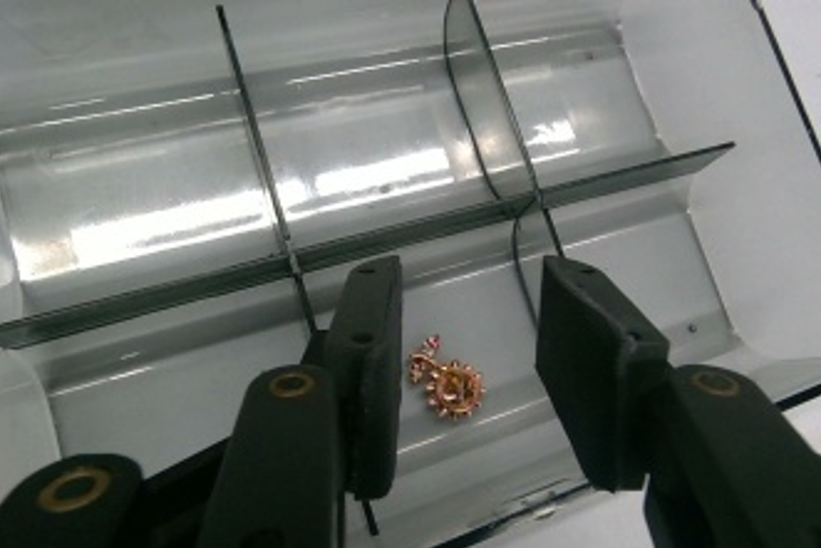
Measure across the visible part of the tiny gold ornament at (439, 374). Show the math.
True size ≈ 2.0 cm
Edges: (417, 352), (473, 408)
Size in pixels = √((473 - 417)² + (408 - 352)²) = 79 px
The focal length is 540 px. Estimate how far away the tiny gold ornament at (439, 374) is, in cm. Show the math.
Depth = focal length · true size / size in pixels = 540 · 2.0 / 79 = 13.7 cm
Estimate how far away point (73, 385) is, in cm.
12.0
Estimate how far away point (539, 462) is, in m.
0.142
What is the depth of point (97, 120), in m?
0.131
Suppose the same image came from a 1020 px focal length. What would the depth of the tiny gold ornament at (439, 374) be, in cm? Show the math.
Depth = focal length · true size / size in pixels = 1020 · 2.0 / 79 = 25.8 cm
